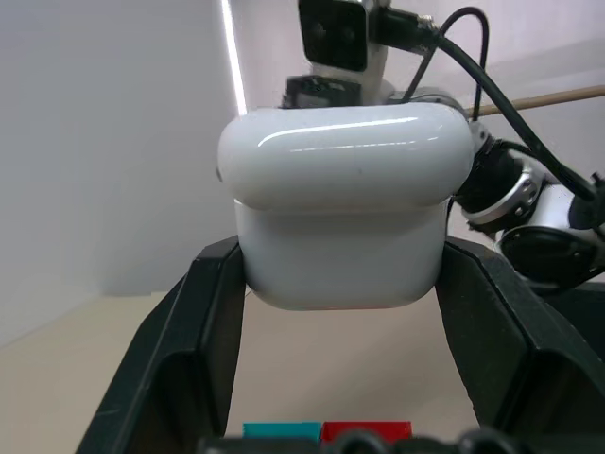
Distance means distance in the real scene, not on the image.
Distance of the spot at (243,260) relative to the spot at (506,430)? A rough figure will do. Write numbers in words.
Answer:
Six centimetres
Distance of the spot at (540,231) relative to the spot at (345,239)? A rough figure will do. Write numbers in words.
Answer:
Twenty-seven centimetres
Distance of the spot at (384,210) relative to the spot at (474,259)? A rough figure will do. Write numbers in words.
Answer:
Two centimetres
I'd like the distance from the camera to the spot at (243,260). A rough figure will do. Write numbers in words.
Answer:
Nine centimetres
